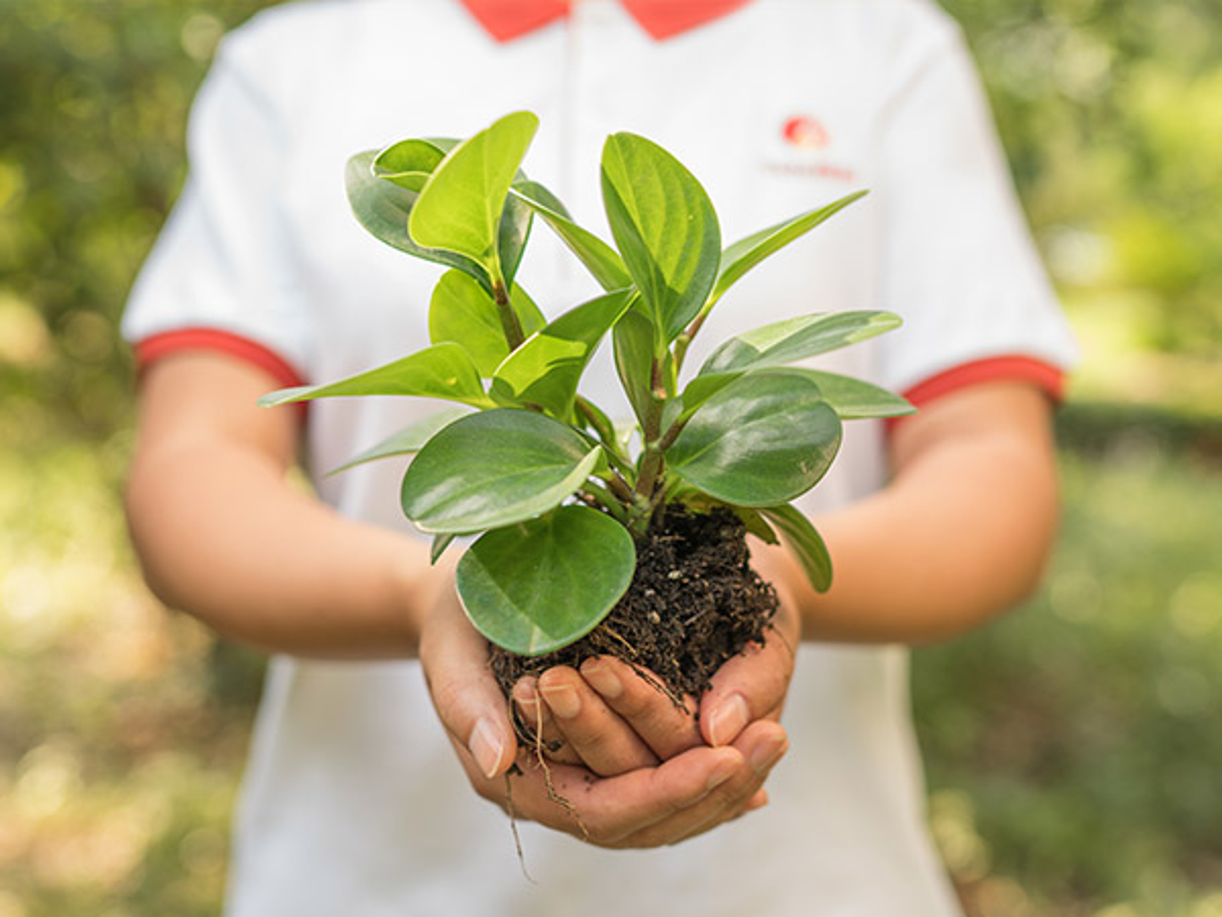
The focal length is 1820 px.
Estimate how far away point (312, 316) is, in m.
1.083
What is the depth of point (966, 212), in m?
1.086
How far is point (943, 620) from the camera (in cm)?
99.5
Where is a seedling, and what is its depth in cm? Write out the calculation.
Location: (536, 363)
Endpoints: (353, 162), (823, 583)
Apparent span = sqrt((823 - 353)**2 + (583 - 162)**2) = 631 px
True span ~ 25.6 cm
Distance from the camera = focal length * true span / apparent span = 1820 * 25.6 / 631 = 73.8 cm
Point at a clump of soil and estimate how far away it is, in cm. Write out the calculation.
Location: (675, 608)
Endpoints: (506, 693), (748, 565)
Apparent span = sqrt((748 - 506)**2 + (693 - 565)**2) = 274 px
True span ~ 11.7 cm
Distance from the camera = focal length * true span / apparent span = 1820 * 11.7 / 274 = 77.7 cm
